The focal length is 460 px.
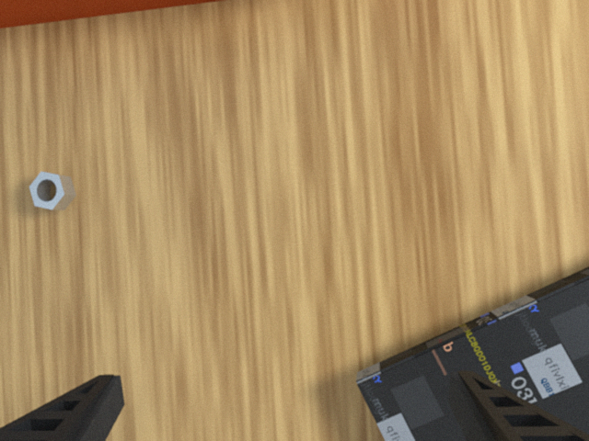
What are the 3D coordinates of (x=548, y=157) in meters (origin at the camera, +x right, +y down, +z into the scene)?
(0.099, -0.024, 0.178)

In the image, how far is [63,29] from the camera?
218 mm

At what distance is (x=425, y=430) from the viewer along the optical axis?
0.566ft

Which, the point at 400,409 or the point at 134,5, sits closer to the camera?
the point at 400,409

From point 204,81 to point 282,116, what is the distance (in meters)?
0.04

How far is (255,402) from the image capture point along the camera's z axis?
0.20m

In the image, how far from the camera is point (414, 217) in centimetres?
18.7

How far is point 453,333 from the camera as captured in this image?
17.7 cm

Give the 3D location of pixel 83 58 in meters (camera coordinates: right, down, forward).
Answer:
(-0.099, -0.076, 0.216)

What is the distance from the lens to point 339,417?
19.1 centimetres

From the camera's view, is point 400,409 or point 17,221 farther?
point 17,221

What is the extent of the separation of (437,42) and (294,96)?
62mm

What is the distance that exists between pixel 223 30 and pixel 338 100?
0.06m

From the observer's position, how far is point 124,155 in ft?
0.69

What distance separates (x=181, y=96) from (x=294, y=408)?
145mm

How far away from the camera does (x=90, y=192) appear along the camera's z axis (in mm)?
214
